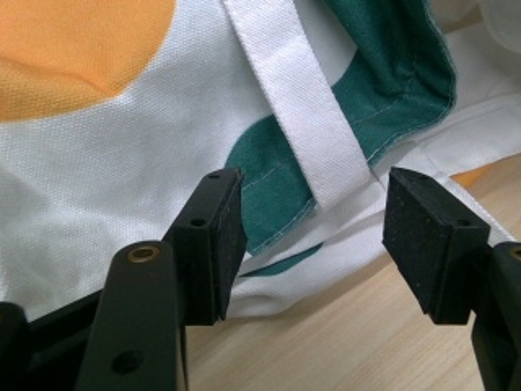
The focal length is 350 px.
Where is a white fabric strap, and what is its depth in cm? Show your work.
Pixel: (266, 21)
Edge pixels: (272, 106), (326, 81)
Size in pixels = √((326 − 272)² + (106 − 81)²) = 60 px
Real size ≈ 2.3 cm
Distance from the camera = focal length × real size / size in pixels = 350 × 2.3 / 60 = 13.4 cm
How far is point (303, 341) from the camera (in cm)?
13.5
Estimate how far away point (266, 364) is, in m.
0.131
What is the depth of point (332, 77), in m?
0.163
